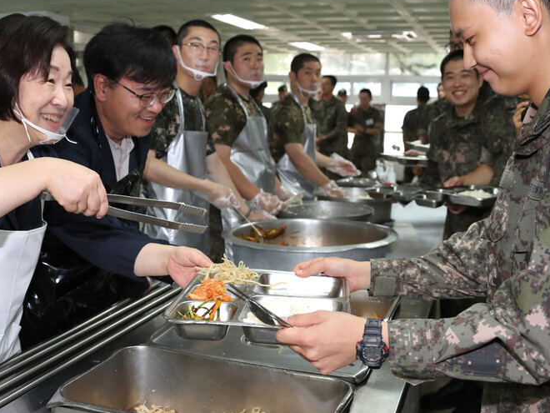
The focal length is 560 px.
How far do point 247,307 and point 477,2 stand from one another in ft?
2.85

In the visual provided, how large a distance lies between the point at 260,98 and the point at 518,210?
201 inches

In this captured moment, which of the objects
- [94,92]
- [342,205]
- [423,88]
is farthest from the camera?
[423,88]

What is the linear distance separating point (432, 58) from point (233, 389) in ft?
50.6

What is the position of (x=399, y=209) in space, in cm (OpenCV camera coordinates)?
(111, 3, 501)

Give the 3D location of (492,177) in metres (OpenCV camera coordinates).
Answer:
(1.31, -0.18, 3.37)

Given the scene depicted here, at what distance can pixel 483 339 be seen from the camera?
3.06 feet

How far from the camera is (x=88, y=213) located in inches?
47.6

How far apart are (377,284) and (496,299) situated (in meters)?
0.50

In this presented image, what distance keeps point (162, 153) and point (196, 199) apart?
33 cm

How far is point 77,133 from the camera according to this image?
1805 millimetres

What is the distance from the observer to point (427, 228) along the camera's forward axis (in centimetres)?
398

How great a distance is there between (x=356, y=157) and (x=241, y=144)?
5634 millimetres

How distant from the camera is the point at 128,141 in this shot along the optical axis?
2145mm

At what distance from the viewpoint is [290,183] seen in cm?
455

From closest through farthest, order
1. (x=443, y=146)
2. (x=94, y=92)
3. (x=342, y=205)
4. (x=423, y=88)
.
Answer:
(x=94, y=92), (x=342, y=205), (x=443, y=146), (x=423, y=88)

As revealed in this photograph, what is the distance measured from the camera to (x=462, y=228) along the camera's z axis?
125 inches

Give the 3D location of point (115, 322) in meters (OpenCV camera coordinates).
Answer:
(-0.46, 0.33, 1.64)

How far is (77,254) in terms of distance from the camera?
1.81 m

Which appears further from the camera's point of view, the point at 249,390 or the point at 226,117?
the point at 226,117

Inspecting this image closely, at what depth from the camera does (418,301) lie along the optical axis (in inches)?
79.2

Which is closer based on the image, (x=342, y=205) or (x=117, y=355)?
(x=117, y=355)

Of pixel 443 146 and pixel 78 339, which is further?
pixel 443 146
